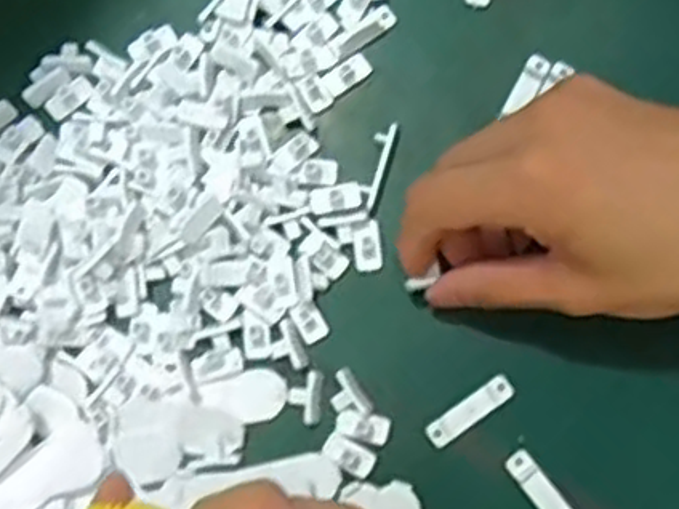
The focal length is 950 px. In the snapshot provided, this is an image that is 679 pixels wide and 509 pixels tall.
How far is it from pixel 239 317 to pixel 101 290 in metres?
0.054

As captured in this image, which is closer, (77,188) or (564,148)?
(564,148)

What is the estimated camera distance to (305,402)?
370 mm

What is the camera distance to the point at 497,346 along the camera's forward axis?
1.230 feet

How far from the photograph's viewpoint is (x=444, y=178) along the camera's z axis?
1.055 ft

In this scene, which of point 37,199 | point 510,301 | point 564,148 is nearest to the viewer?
point 564,148

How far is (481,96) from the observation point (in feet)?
1.288

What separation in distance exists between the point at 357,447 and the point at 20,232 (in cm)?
15.5

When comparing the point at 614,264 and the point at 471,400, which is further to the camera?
the point at 471,400

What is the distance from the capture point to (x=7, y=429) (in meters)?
0.368

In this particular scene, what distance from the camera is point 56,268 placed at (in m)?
0.374

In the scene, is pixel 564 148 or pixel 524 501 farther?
pixel 524 501

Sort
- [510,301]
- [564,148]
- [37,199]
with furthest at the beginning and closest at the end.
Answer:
1. [37,199]
2. [510,301]
3. [564,148]

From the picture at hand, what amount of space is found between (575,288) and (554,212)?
0.117 feet

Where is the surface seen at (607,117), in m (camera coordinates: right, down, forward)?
(0.087, -0.045, 0.303)

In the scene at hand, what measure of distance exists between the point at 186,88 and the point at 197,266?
0.073 metres

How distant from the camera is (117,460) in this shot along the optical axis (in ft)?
1.215

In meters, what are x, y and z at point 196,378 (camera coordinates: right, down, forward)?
(-0.056, 0.048, 0.375)

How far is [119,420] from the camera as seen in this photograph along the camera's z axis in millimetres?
373

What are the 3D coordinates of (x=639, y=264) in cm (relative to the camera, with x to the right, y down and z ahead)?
(9.7, 0.3, 30.0)

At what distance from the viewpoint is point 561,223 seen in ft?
0.976

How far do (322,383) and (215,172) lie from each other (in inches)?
3.71

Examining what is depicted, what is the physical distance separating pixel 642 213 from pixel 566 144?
0.033 m
